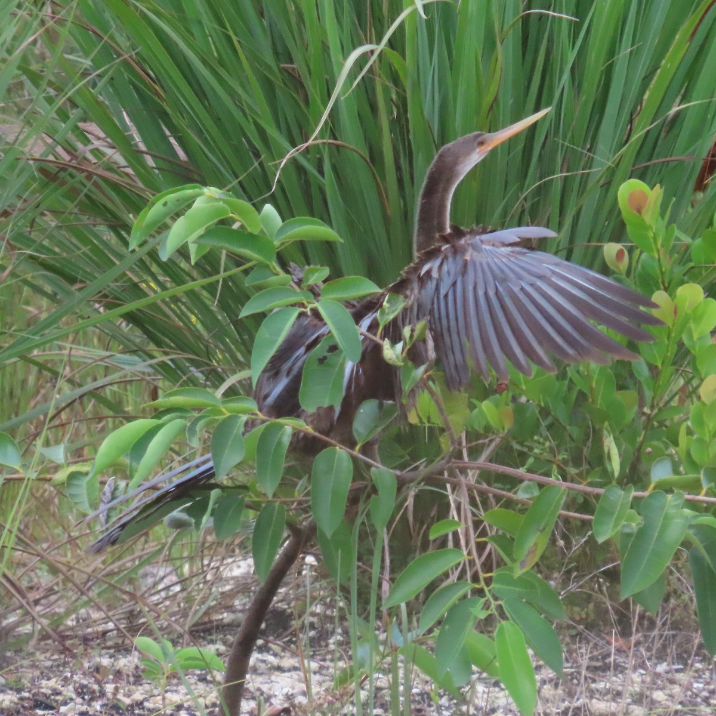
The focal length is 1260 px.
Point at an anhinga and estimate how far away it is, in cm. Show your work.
Location: (455, 311)
Endpoints: (90, 548), (571, 264)
Size in the image = √((571 - 90)² + (548 - 264)²) = 559 px
Real size ≈ 62.0 cm
Distance from the camera = focal length × real size / size in the image = 1260 × 62.0 / 559 = 139.7 cm
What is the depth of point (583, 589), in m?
1.68
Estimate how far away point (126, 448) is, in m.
1.18
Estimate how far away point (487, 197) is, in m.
1.72
